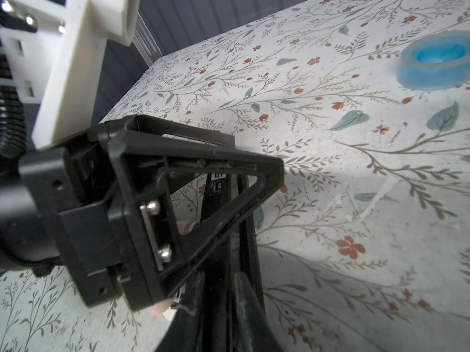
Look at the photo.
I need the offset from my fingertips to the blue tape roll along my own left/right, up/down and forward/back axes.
Right by 7.2 inches / up by 3.5 inches / forward by 4.2 inches
